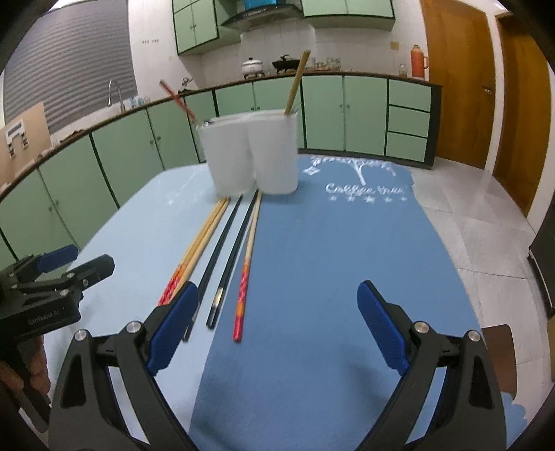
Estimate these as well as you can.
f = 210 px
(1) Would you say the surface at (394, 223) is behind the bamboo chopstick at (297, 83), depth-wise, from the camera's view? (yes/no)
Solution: Yes
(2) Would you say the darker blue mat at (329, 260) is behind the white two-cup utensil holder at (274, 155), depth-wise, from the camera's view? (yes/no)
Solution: No
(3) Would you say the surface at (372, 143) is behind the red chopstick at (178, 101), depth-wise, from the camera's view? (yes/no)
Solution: Yes
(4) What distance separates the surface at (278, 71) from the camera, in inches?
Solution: 68 inches
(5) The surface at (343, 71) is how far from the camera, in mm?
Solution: 1308 millimeters
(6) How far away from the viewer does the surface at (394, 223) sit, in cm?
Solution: 25 centimeters
